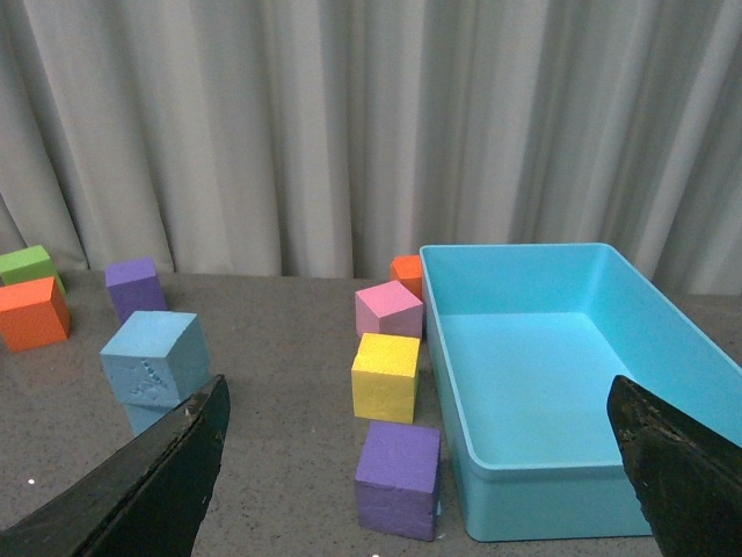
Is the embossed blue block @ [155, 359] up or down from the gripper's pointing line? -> down
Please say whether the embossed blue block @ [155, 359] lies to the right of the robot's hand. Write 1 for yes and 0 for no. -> 0
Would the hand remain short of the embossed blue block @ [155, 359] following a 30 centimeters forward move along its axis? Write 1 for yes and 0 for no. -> 0
